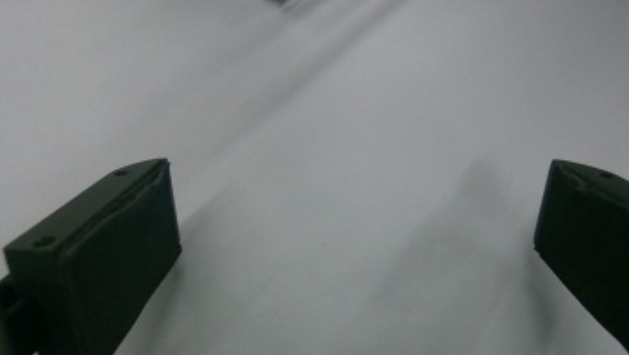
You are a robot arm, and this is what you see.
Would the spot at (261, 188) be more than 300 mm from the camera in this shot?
No.
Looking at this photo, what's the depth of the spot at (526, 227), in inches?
4.2 in.
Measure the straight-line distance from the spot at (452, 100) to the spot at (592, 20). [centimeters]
7.2 cm.
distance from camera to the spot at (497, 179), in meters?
0.114 m.
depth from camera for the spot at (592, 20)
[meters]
0.143 m.
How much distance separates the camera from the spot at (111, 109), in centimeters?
12.3 cm.
